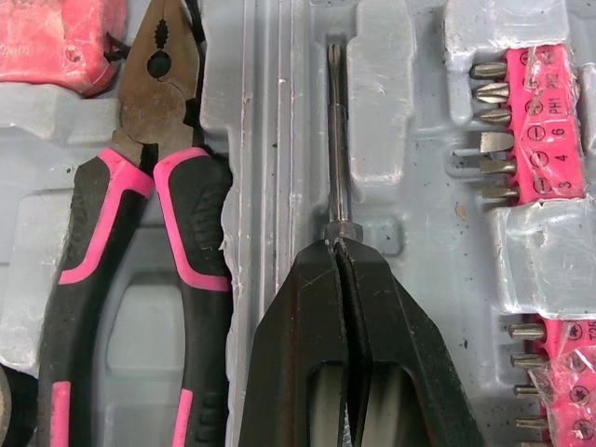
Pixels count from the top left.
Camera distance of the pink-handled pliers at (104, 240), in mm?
Around 108 millimetres.
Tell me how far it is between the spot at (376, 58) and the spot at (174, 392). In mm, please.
Straight line: 119 millimetres.
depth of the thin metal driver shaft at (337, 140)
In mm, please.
I'd say 111 millimetres.
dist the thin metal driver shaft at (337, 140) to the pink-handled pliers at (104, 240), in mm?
Looks like 76 millimetres.
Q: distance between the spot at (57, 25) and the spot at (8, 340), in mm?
That's roughly 101 millimetres.
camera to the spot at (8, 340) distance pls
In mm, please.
109 millimetres or so.
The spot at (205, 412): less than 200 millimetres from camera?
yes
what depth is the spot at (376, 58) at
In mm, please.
Close to 115 millimetres.
